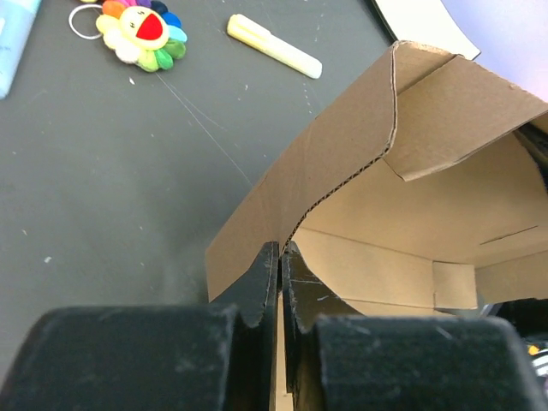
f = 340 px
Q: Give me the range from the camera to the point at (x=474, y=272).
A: It's roughly 0.404 meters from the lens.
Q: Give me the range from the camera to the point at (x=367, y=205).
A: It's roughly 0.271 meters from the lens.
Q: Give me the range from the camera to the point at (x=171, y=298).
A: It's roughly 0.255 meters from the lens.
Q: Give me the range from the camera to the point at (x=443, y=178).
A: It's roughly 0.240 meters from the lens.
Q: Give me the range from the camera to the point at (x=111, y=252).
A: It's roughly 0.243 meters from the lens.
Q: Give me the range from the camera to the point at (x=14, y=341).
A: It's roughly 0.203 meters from the lens.
